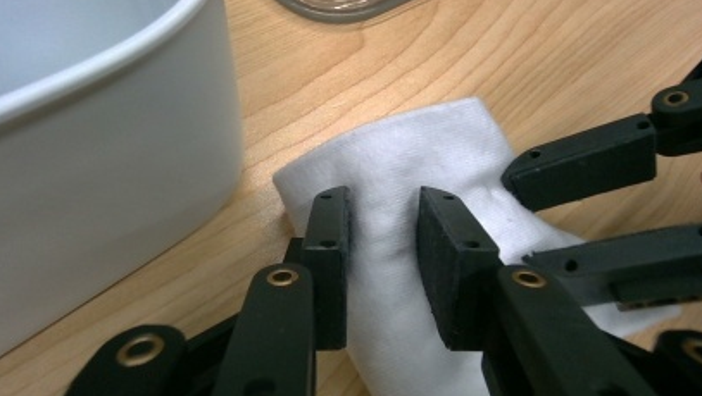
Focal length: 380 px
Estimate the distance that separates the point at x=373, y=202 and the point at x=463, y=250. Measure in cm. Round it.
7 cm
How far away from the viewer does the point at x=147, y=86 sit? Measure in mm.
110 mm
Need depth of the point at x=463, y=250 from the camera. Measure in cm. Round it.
8 cm
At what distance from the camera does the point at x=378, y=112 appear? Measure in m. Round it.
0.24 m
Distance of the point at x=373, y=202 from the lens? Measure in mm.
145 mm
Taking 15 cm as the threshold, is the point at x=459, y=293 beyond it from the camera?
nope
